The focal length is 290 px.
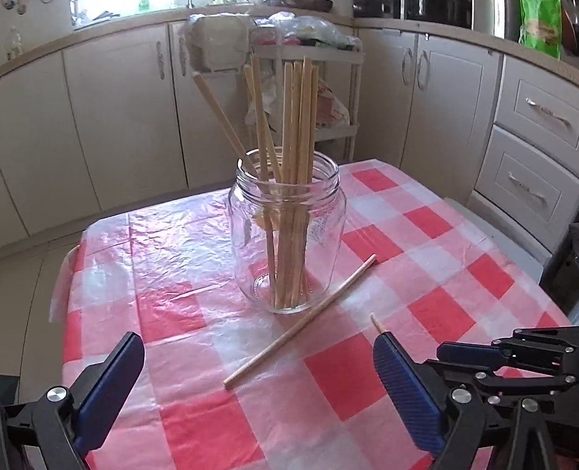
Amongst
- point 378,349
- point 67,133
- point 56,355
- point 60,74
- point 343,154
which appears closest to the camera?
point 378,349

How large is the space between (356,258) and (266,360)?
0.145m

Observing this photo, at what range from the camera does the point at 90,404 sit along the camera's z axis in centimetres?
5.6

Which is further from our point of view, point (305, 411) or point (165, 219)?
point (165, 219)

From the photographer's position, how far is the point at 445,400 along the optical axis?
0.215ft

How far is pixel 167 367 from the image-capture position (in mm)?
177

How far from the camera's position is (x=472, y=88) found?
63.8cm

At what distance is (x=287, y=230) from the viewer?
0.568 ft

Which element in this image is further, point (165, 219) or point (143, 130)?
point (143, 130)

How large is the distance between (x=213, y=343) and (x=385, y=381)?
0.469ft

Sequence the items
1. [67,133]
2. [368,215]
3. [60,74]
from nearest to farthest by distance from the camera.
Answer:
[368,215]
[60,74]
[67,133]

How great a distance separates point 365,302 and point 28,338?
3.106ft

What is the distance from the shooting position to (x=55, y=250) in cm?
86.6

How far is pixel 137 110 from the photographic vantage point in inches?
32.21

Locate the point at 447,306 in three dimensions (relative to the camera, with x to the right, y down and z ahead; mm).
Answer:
(156, 66, 241)

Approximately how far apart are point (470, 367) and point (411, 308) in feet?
0.344

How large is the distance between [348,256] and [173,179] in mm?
943

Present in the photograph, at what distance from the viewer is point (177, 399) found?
159 mm

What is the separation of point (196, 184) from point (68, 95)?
635 mm

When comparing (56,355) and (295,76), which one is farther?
(56,355)

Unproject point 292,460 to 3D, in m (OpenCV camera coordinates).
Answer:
(0.006, 0.136, 0.134)

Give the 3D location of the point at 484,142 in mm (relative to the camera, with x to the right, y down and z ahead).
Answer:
(589, -281, 670)

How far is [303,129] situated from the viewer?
0.190 metres
